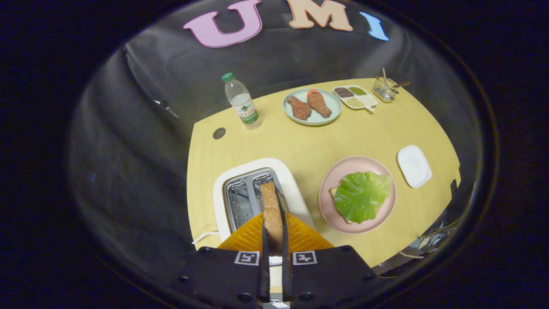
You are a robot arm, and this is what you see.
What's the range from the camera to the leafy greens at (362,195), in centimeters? 27.2 centimeters.
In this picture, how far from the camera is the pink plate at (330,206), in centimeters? 29.2 centimeters.
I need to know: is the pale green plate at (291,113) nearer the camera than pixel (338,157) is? Nope.
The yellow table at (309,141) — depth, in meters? 0.401 meters.
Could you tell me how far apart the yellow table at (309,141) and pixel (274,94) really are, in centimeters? 33.4 centimeters.
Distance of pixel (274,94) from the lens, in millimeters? 560 millimeters.
